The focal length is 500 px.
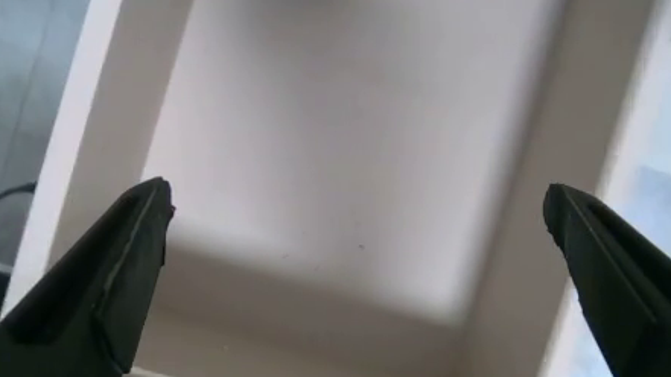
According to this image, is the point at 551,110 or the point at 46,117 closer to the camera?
the point at 551,110

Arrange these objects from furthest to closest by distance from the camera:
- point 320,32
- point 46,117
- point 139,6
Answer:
point 46,117 → point 320,32 → point 139,6

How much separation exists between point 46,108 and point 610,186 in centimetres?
77.4

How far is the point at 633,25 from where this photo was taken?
0.332 meters

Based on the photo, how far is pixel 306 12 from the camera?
0.427 meters

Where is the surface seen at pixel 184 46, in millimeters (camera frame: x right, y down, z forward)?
(-128, -121, 425)

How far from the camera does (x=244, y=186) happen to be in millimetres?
439

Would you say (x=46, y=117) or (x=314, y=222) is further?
(x=46, y=117)

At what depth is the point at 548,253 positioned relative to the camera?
0.358 m

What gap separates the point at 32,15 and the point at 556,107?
74.9 centimetres

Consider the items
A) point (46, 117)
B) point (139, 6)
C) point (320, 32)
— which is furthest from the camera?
point (46, 117)

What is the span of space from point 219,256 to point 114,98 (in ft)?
0.576

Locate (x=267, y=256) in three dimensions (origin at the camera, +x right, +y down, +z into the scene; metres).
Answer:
(-0.062, 0.061, 0.442)

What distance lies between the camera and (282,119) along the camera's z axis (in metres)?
0.437

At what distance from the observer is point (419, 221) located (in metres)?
0.446

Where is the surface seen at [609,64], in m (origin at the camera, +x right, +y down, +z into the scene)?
(0.187, -0.085, 0.347)

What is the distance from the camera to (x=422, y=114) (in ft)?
1.437

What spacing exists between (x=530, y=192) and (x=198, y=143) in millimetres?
281

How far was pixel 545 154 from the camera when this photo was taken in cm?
40.0

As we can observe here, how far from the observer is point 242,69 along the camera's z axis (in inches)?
16.97

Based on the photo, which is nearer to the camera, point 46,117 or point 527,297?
point 527,297

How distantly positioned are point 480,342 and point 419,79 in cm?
23.1

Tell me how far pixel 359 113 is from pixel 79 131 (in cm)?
22.9
